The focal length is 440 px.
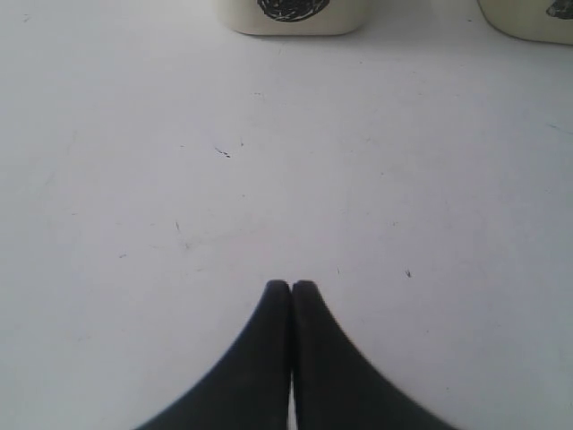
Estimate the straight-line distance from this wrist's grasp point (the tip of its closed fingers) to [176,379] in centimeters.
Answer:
11.3

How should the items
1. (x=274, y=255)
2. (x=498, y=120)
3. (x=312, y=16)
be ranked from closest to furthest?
(x=274, y=255) → (x=498, y=120) → (x=312, y=16)

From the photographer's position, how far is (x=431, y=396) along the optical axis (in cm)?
20.8

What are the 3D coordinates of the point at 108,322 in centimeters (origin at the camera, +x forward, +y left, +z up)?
(22.1, 8.8, -6.3)

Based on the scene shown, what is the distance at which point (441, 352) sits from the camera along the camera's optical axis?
0.731ft

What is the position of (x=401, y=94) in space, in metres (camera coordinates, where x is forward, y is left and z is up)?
(0.379, -0.100, 0.086)

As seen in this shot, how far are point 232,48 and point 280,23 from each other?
5.0cm

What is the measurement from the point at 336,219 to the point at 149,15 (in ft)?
1.00

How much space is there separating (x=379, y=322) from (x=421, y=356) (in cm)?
2.6

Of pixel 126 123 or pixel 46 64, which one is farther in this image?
pixel 46 64

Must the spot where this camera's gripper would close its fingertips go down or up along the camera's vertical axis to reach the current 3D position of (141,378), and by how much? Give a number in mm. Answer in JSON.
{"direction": "down", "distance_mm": 52}

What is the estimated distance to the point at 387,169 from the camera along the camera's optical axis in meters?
0.31

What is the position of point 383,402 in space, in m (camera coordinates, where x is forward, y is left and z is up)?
(0.065, -0.014, -0.030)

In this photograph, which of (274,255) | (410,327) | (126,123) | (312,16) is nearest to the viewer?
(410,327)

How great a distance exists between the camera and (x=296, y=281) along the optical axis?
242 millimetres

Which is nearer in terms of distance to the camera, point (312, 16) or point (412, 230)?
point (412, 230)

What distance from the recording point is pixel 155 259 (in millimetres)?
248

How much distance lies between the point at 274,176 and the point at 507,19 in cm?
31.4

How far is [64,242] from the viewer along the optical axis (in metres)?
0.25

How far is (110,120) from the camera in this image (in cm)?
32.8

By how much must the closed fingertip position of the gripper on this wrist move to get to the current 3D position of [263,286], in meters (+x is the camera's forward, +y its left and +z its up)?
(0.121, 0.013, -0.018)

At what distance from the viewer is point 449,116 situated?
363 millimetres

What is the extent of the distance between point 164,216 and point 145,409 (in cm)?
11.1

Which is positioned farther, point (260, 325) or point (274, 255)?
point (274, 255)

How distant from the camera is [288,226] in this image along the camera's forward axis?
271mm

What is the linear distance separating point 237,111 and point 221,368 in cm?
28.8

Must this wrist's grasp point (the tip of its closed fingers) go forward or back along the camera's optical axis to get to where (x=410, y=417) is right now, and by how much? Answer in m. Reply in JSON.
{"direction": "back", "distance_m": 0.058}
